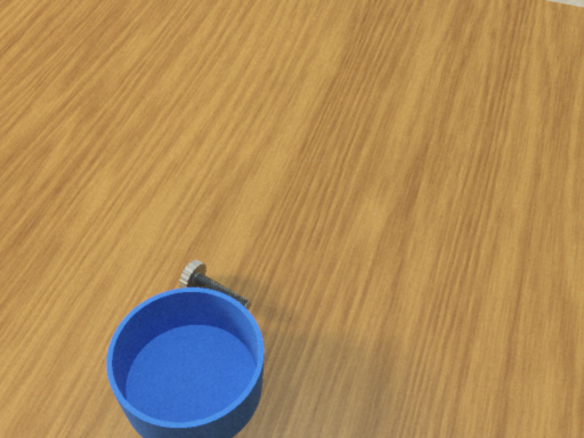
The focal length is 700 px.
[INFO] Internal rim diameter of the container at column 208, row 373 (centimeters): 5.5 cm
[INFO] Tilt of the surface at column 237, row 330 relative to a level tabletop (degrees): 86 deg
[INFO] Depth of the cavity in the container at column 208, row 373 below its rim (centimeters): 2.4 cm
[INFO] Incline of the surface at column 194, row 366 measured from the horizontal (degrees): 0 deg
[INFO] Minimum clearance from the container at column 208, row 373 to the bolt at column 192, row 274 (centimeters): 0.6 cm
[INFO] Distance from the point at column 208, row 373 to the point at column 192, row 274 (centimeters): 4.3 cm
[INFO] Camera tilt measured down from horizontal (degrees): 51 deg
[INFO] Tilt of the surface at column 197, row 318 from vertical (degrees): 4 deg
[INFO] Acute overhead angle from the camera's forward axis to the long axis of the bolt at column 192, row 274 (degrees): 58 deg
